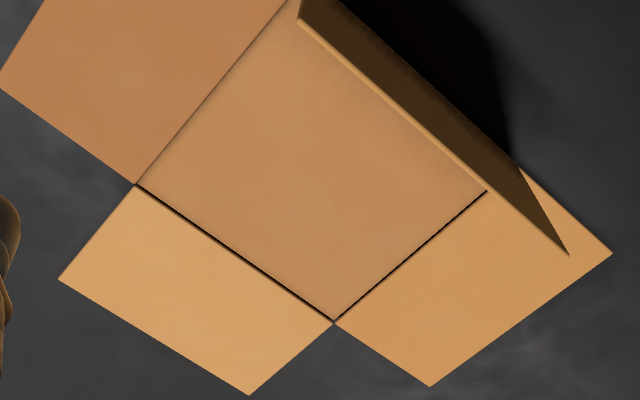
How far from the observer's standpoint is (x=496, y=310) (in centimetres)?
43.3

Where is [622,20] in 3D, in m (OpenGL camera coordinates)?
(0.167, 0.099, -0.336)

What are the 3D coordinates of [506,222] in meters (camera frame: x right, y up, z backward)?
(0.121, -0.015, -0.396)

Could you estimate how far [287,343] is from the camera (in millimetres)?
450

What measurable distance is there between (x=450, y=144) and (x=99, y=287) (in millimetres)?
277

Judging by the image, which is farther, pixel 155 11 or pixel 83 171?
pixel 83 171

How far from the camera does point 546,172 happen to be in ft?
1.256

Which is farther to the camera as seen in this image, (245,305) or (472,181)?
(245,305)

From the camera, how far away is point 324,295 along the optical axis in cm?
43.1

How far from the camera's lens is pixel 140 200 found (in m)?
0.392

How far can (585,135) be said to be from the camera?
370 mm

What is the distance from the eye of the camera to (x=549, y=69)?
35.0cm

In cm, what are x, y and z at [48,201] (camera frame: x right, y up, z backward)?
(-17.9, -0.1, -40.1)

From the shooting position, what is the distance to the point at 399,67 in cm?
31.9

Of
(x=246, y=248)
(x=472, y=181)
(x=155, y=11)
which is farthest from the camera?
(x=246, y=248)

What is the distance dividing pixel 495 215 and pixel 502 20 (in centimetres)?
12.3

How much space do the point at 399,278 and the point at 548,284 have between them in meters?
0.104

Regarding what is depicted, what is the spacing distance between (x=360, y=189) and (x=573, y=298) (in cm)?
17.7

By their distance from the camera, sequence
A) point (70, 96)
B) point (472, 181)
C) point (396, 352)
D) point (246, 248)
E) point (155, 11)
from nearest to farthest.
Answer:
point (155, 11) < point (70, 96) < point (472, 181) < point (246, 248) < point (396, 352)

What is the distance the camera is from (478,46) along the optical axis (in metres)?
0.345

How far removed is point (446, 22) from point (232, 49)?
12.0 cm

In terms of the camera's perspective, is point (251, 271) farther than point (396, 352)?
No

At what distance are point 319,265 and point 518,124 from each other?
15.9 centimetres
